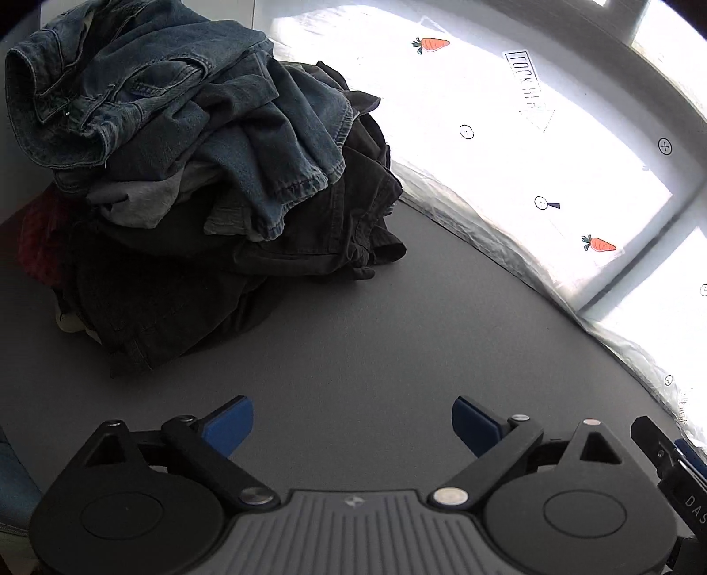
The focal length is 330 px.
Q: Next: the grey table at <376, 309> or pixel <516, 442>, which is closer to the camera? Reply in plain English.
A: Out of the grey table at <376, 309> and pixel <516, 442>, closest to the camera is pixel <516, 442>.
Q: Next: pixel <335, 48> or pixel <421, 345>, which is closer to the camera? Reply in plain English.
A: Out of pixel <335, 48> and pixel <421, 345>, closest to the camera is pixel <421, 345>.
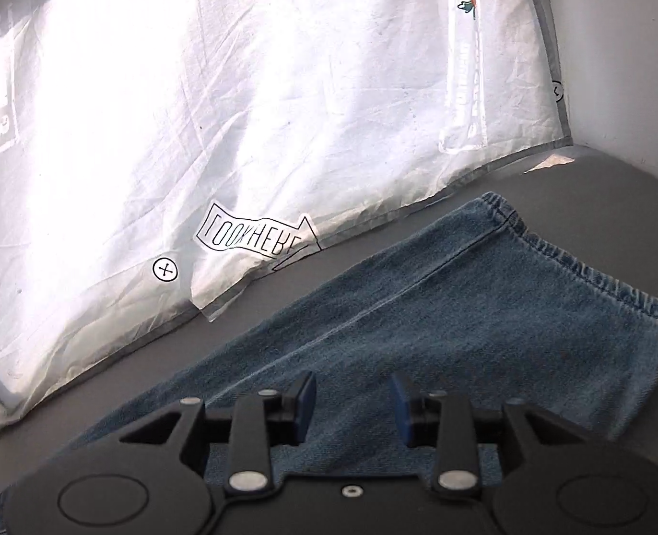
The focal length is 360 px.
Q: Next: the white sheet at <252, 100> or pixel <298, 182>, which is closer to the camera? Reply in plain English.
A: Out of the white sheet at <252, 100> and pixel <298, 182>, closest to the camera is the white sheet at <252, 100>.
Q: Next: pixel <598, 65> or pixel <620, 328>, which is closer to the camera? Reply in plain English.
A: Out of pixel <598, 65> and pixel <620, 328>, closest to the camera is pixel <620, 328>.
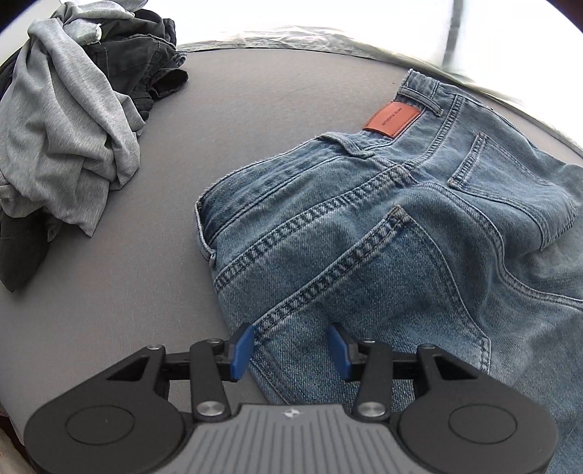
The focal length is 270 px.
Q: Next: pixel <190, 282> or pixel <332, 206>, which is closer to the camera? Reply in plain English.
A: Out of pixel <190, 282> and pixel <332, 206>, closest to the camera is pixel <332, 206>.
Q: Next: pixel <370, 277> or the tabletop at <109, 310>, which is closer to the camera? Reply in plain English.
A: Out of pixel <370, 277> and the tabletop at <109, 310>, closest to the camera is pixel <370, 277>.
